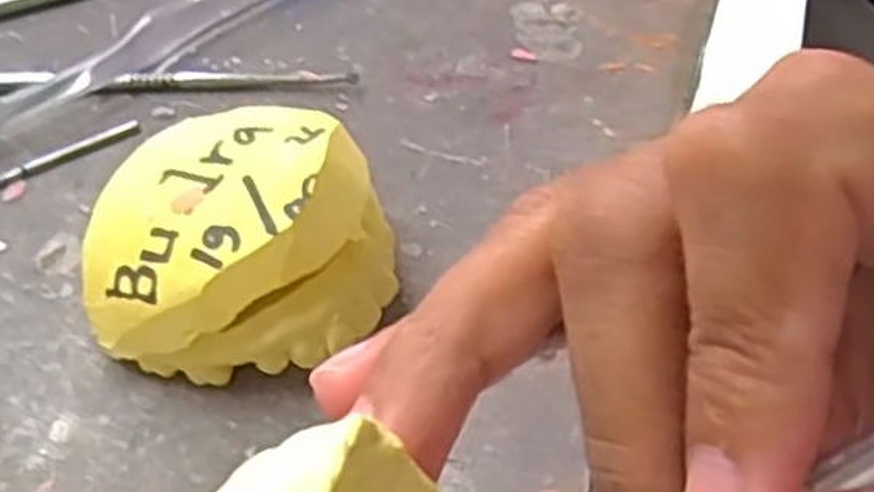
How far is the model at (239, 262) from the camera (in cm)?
21.3
